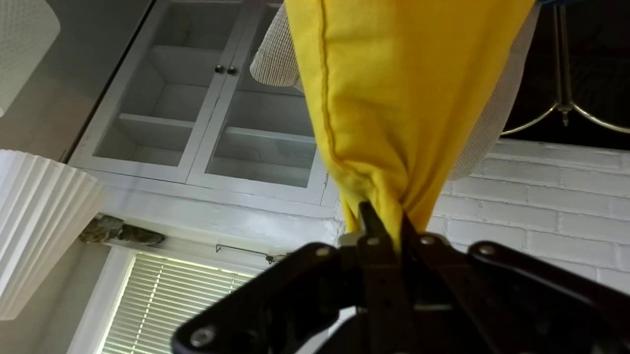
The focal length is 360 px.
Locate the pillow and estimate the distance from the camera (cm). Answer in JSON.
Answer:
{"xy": [408, 73], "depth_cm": 15.4}

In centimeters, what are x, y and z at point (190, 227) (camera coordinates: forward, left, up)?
(121.4, 42.8, -16.0)

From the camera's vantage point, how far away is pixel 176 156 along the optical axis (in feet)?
5.07

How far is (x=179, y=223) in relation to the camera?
1.22m

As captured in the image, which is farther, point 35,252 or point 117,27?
point 117,27

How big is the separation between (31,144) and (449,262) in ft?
5.04

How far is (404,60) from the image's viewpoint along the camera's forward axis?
0.15 metres

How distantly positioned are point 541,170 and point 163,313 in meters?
1.32

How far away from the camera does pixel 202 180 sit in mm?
1282

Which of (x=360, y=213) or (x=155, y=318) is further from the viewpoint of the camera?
(x=155, y=318)

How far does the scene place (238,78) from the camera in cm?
145.5

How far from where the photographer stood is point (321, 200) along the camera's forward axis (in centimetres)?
119.2

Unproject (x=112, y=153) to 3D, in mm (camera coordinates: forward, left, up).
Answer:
(1483, 842, 108)

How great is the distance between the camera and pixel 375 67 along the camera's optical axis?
15.6cm

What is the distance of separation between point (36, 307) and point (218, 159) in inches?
31.37

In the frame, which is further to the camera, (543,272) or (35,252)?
(35,252)

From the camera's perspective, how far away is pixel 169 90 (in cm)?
173.3

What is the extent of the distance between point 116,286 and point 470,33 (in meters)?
1.42
